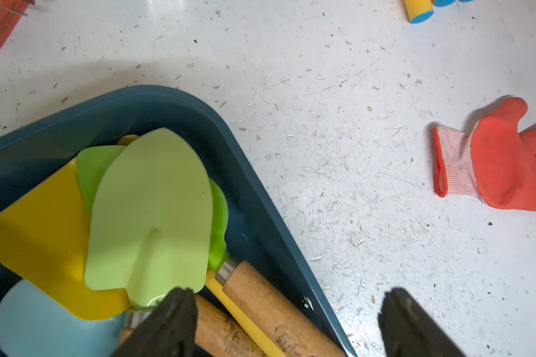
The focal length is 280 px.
<question>Sharing only one half of the picture, left or right, which half would mostly leave out the pale green shovel at pixel [153, 214]?</question>
<answer>right</answer>
<question>If the robot's leftward approach in the camera view was meant to end in line with the pale green shovel at pixel [153, 214], which error did it make, overshot or stopped short?</question>
<answer>stopped short</answer>
<question>Moving your eyes downward from the top of the picture, which do you hit first: the pale green shovel at pixel [153, 214] or the pale blue blade at pixel [48, 336]?</question>
<answer>the pale green shovel</answer>
